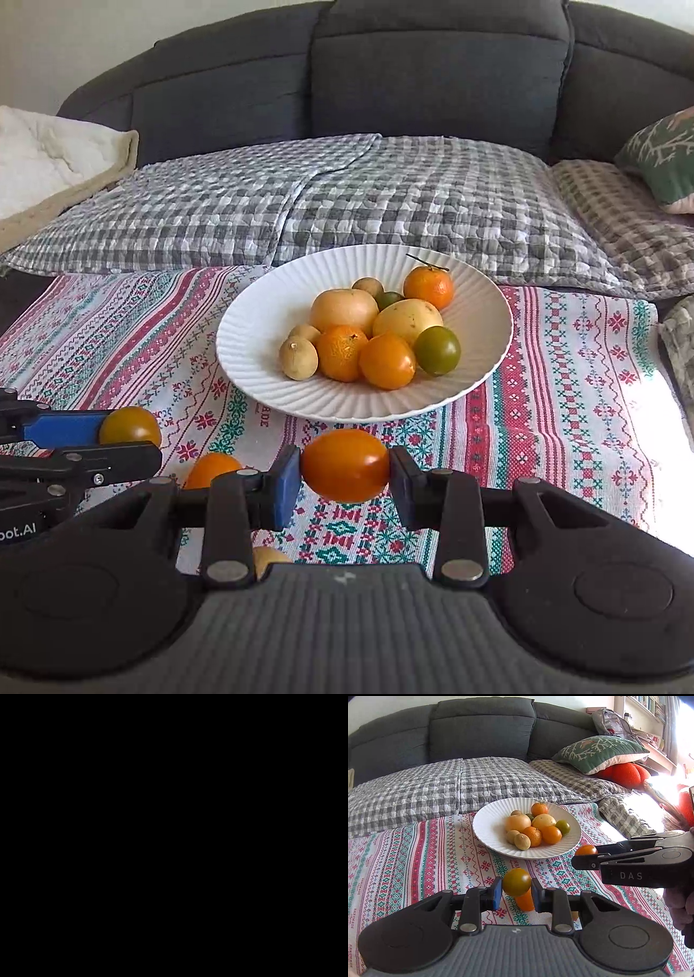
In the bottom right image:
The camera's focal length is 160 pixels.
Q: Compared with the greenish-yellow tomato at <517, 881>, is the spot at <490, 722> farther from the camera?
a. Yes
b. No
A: a
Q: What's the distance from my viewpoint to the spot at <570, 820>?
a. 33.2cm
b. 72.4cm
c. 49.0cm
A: a
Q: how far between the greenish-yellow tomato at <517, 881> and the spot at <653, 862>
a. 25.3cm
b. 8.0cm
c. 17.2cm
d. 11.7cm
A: d
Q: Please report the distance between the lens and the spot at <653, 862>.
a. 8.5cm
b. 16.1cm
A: a
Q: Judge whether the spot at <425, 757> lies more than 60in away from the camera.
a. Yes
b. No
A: b
